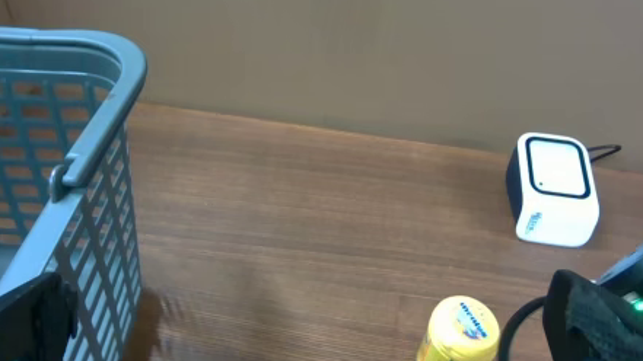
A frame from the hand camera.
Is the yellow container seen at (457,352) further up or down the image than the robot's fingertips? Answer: down
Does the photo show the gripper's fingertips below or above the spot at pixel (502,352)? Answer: above
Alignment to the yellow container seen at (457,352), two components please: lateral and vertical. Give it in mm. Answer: 120 right / 258 down
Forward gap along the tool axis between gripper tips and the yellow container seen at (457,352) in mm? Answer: 193
